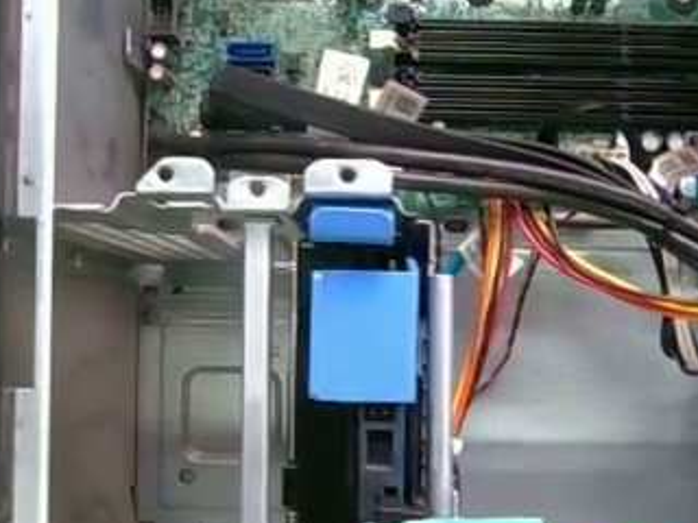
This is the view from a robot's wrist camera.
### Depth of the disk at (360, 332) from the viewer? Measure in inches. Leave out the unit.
6.8

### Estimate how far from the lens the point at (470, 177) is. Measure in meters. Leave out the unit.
0.248

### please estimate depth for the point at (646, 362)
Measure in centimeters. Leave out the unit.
32.8

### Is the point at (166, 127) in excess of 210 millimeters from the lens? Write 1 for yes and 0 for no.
1

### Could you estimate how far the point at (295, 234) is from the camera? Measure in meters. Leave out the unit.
0.187

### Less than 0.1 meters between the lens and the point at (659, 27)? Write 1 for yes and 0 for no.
0

